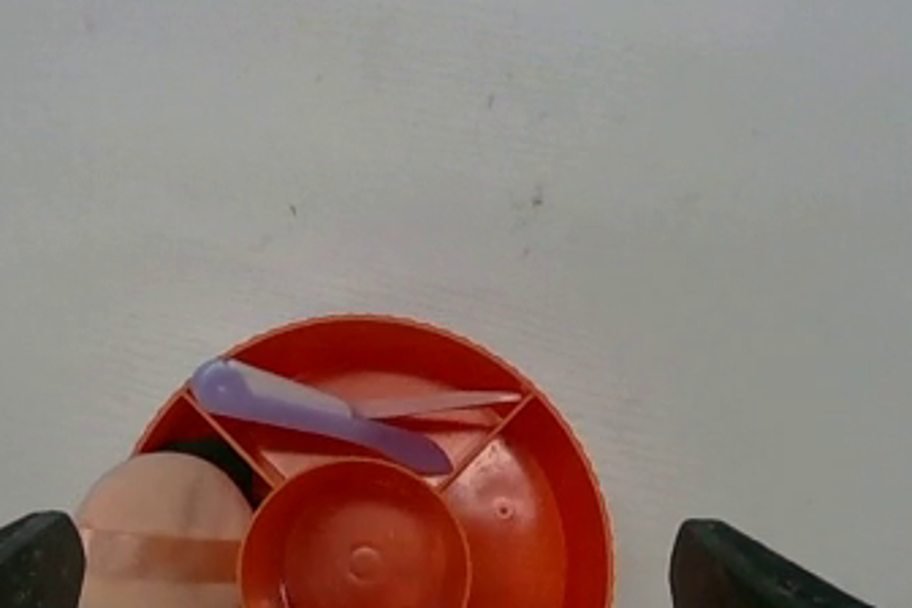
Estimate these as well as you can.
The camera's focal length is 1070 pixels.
Question: Suppose the wrist-camera picture is spun 180 degrees. Of the pale pink puff at (161, 555) or the purple stick at (318, 413), which ends up closer to the image's bottom?
Answer: the purple stick

Question: Suppose a robot must pull the purple stick at (318, 413), not push it, so it ends up further off-centre in the image. Which side of the purple stick at (318, 413) should the gripper hold, right or left?
Answer: left

Question: Which way would you flick the purple stick at (318, 413), left or right from the camera's view, to shrink its gap to the pale pink puff at (161, 555)?
Answer: left

